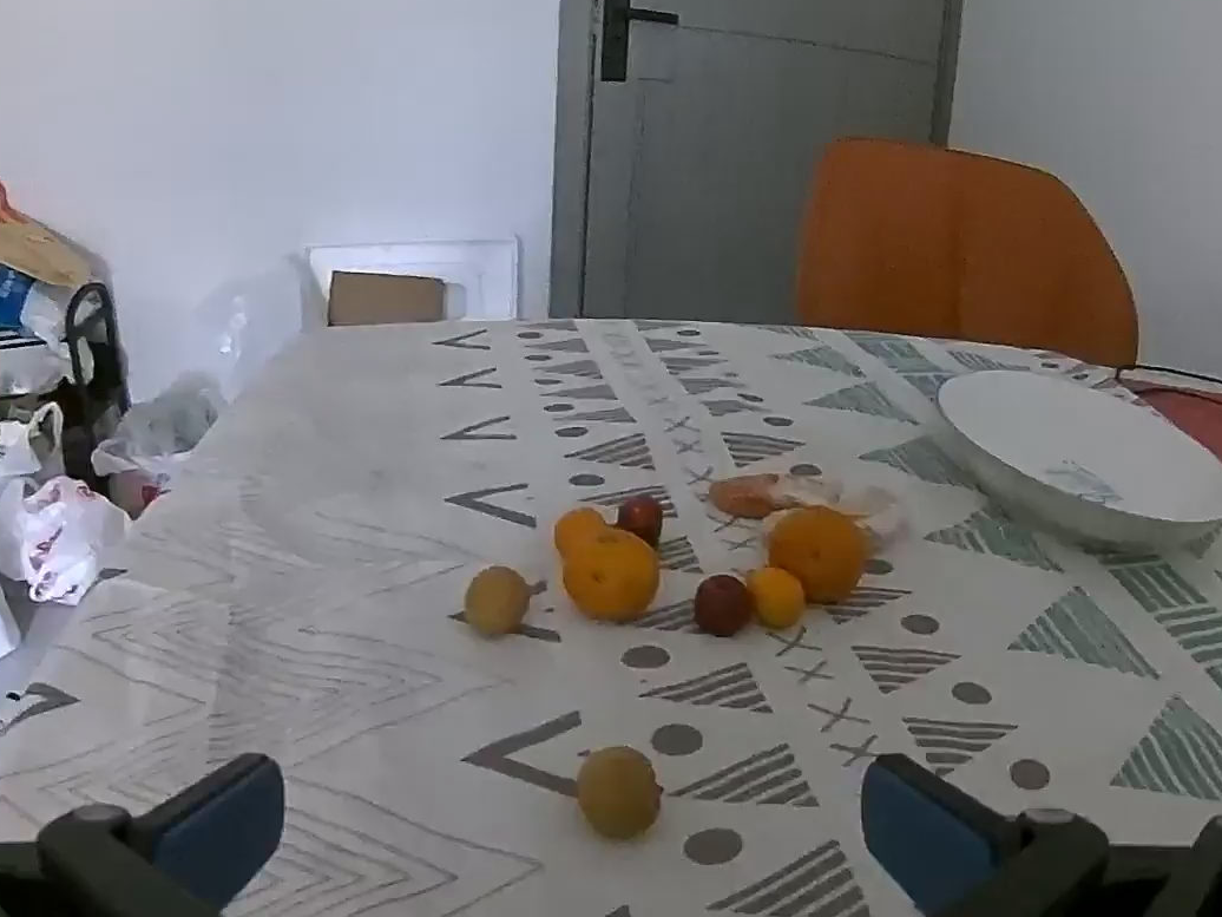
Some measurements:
From the camera's view, which side of the small orange fruit at (819,545) should you push, right or left, to slide it away from the yellowish fruit at (498,598)?

Left.

If the photo were rotated a quarter turn clockwise, would the small orange fruit at (819,545) end up nearer the top or bottom?

Bottom.

